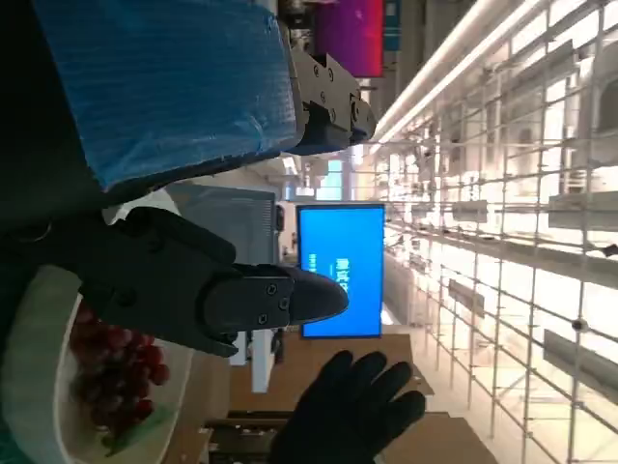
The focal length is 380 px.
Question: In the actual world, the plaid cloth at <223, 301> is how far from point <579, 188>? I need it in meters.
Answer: not visible

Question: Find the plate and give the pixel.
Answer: <35, 386>

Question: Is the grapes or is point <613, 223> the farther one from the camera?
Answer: point <613, 223>

